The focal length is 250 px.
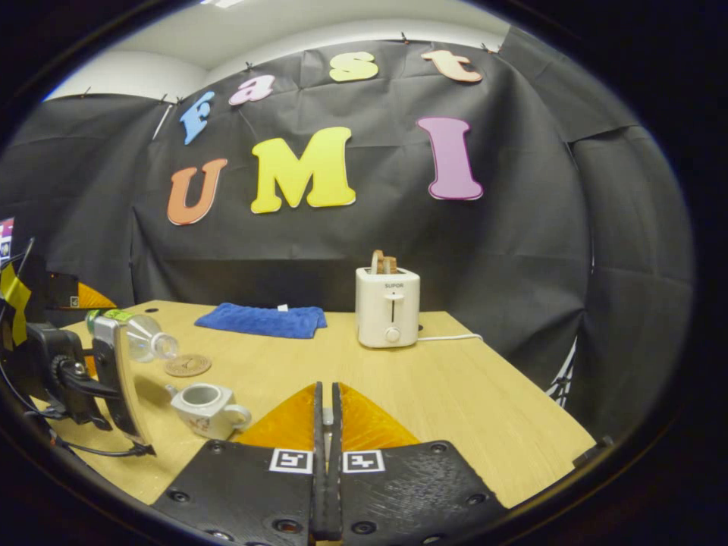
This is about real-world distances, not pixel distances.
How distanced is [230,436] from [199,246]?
0.87 metres

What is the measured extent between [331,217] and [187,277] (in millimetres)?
664

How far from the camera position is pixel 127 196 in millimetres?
817

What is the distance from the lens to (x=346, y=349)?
48.6cm

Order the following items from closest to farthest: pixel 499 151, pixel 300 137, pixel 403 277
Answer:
pixel 403 277 < pixel 499 151 < pixel 300 137

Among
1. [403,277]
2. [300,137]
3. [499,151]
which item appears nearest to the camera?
[403,277]

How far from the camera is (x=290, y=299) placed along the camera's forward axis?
2.581 ft

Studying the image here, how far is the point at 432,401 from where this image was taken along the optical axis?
0.937 ft

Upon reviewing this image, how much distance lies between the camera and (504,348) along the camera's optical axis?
661mm

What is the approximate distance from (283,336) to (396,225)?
1.475 ft

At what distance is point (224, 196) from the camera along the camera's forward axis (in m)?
0.79

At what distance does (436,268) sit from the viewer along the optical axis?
70.4cm

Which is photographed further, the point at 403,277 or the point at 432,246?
the point at 432,246

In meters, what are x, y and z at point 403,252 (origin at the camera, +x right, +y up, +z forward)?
(0.113, 0.067, 0.707)

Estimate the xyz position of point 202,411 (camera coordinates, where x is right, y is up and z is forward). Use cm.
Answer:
(-14.3, -14.1, 15.7)

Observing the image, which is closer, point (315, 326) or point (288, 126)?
point (315, 326)

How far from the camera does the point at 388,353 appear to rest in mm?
466

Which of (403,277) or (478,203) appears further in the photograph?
(478,203)

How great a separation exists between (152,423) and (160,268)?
1.01 meters

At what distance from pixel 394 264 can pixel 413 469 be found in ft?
1.70

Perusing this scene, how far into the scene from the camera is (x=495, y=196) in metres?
0.62

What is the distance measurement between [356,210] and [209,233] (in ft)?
1.85

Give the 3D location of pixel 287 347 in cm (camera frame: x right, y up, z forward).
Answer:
(-15.5, -17.4, 47.7)
